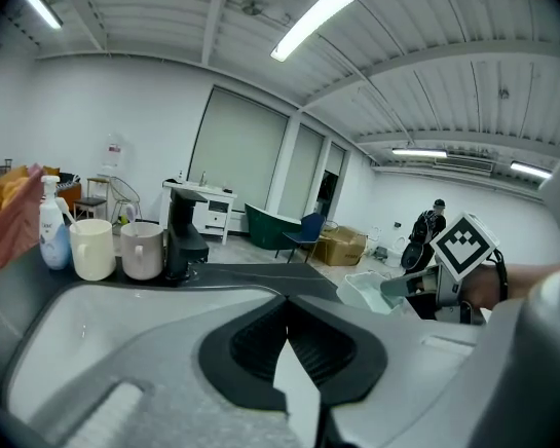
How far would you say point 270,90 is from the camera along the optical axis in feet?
7.46

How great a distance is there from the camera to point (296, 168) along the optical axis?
10.912 ft

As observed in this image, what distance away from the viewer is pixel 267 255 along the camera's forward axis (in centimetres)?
239.2

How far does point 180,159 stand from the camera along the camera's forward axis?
2.15m

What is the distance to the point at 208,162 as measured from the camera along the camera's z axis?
97.97 inches

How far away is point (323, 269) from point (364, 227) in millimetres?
3183

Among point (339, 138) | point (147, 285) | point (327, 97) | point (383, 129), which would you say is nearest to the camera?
point (147, 285)

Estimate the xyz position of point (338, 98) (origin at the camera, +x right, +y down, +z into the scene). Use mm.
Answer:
(1024, -2245, 2196)

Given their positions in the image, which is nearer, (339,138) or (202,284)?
(202,284)

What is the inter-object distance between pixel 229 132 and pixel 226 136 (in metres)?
0.10

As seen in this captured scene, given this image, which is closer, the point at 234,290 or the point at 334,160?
the point at 234,290

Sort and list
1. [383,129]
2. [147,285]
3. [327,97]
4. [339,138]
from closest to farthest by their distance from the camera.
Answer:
[147,285], [327,97], [383,129], [339,138]

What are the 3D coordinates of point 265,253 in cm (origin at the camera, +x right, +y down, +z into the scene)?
(-23.2, 47.1, 246.3)

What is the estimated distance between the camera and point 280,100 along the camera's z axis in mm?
2608

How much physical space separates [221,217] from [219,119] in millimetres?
1751

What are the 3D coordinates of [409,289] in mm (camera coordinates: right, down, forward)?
(184, 95, 173)

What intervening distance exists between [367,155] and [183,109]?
4684 millimetres

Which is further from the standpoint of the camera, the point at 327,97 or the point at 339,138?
the point at 339,138

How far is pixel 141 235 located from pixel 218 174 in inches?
107.08

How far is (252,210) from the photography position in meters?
2.49

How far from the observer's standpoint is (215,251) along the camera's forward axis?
81.18 inches

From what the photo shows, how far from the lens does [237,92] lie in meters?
2.25

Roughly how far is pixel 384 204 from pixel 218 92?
16.603 feet
